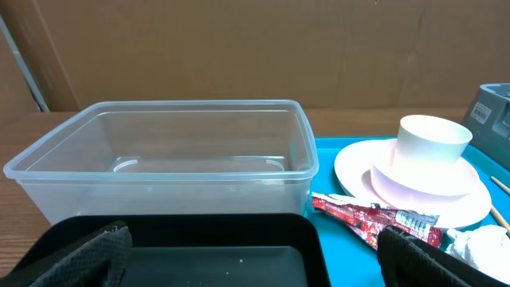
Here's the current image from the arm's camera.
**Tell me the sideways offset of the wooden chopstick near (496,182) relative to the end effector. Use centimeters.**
33.8 centimeters to the right

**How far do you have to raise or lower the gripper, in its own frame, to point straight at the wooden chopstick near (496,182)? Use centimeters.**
13.3 centimeters down

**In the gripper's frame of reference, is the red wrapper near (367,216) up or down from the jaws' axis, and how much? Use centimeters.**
12.2 centimeters down

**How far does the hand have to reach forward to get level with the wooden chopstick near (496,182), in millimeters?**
about 230 millimeters

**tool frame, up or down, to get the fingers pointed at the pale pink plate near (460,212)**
down

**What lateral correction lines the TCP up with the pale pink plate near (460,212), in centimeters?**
23.0 centimeters to the right

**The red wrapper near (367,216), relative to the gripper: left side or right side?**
right

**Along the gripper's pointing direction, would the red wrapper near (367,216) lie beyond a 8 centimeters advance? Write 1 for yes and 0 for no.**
1

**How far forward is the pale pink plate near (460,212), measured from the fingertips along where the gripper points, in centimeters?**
about 15.3 centimeters

